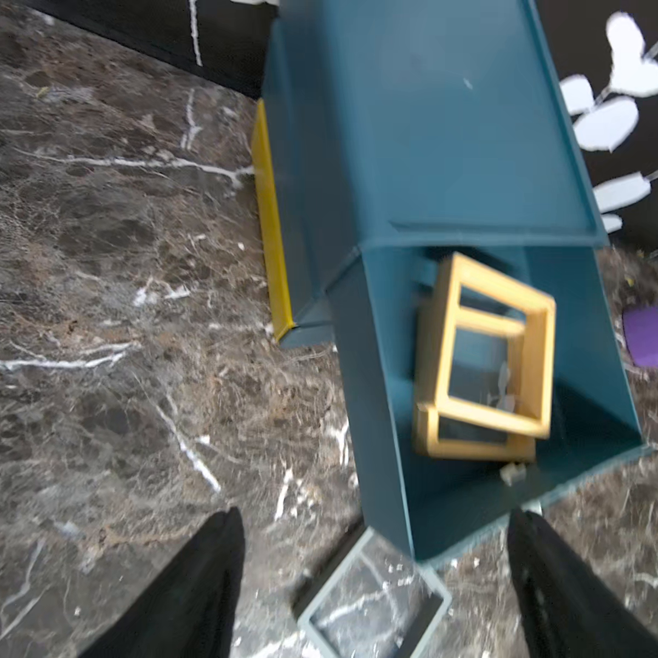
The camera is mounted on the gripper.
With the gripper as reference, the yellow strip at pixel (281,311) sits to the left.
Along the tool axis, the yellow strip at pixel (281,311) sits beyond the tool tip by twenty-two centimetres.
